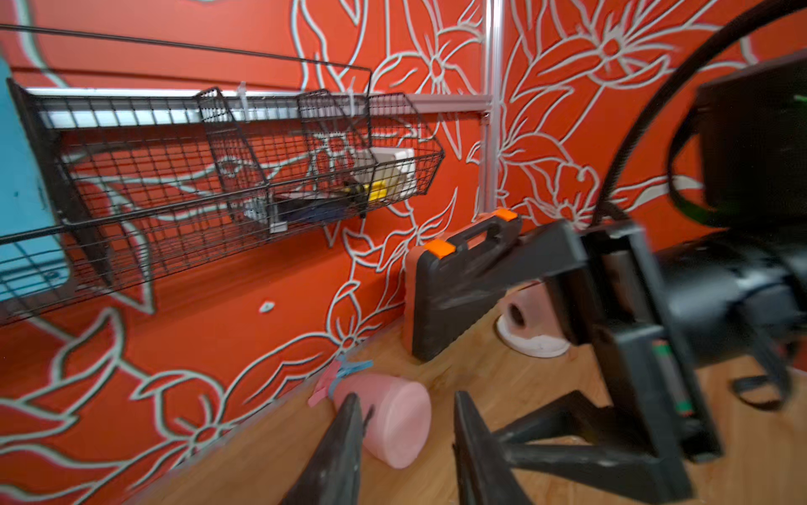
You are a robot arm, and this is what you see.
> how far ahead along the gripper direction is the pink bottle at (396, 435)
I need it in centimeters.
I'd say 12.4 cm.
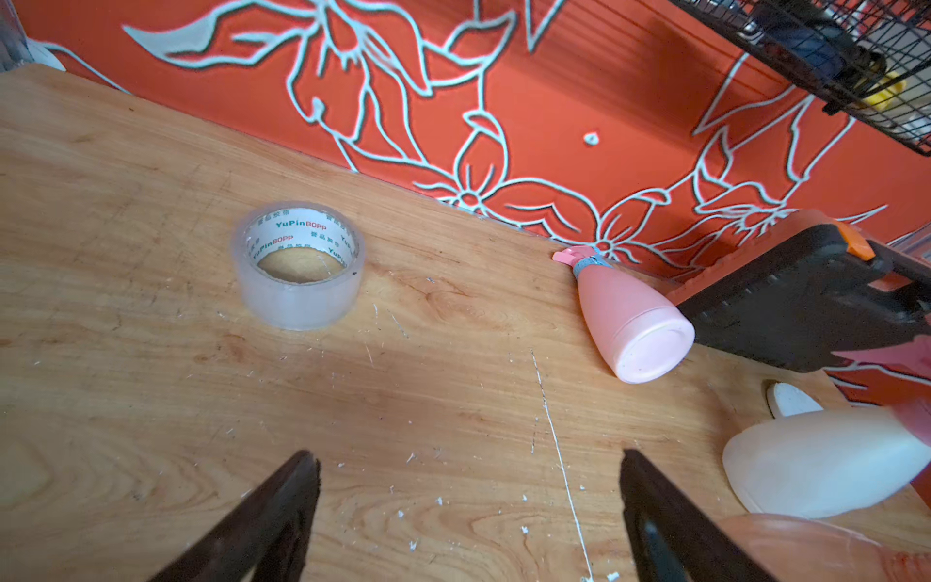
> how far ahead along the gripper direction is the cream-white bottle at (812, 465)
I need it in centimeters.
I'd say 11.3 cm.
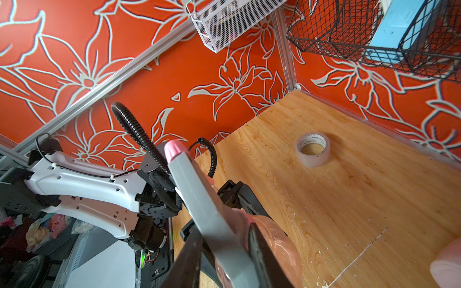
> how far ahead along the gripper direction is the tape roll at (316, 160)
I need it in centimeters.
I'd say 32.9 cm.
